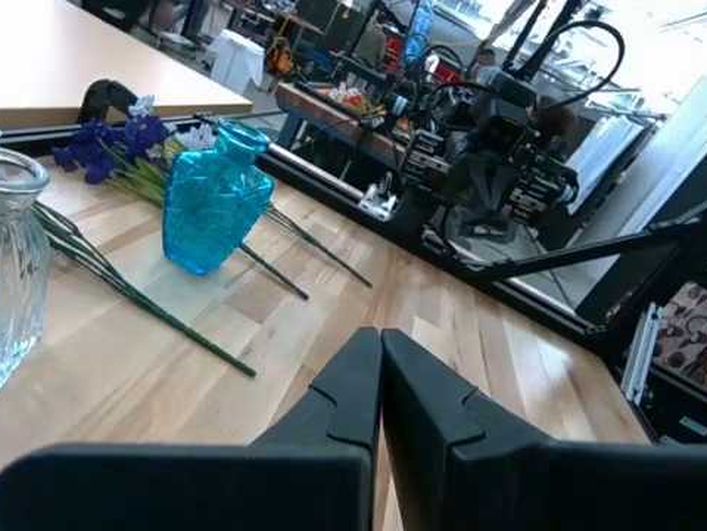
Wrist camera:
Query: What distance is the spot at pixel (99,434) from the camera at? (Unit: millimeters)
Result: I'd estimate 243 mm.
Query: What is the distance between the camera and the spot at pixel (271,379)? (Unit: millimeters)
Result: Its depth is about 344 mm.
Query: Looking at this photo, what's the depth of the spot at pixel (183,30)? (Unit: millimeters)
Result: That's 4934 mm.
